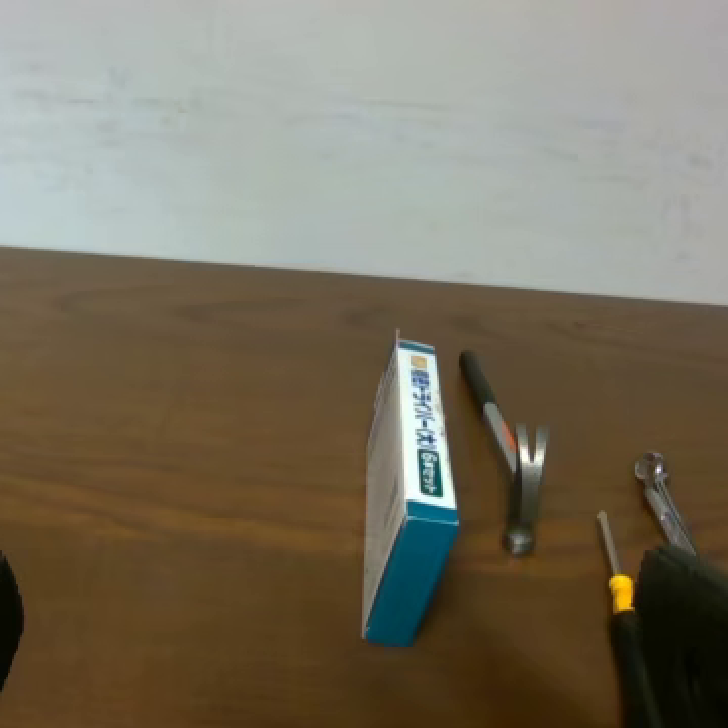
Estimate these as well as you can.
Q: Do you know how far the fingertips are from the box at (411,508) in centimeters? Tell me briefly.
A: About 15.0 cm from the box at (411,508).
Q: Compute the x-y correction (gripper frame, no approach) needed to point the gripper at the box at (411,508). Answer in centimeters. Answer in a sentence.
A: The alignment correction needed for the box at (411,508) in the gripper's own frame is 3.5 cm to the right and 7.7 cm down.
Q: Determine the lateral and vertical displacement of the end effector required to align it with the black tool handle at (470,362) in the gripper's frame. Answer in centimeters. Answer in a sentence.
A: You'd move 10.6 cm to the right and 11.9 cm down.
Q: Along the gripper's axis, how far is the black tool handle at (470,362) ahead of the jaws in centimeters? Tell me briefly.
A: 34.4 cm more.
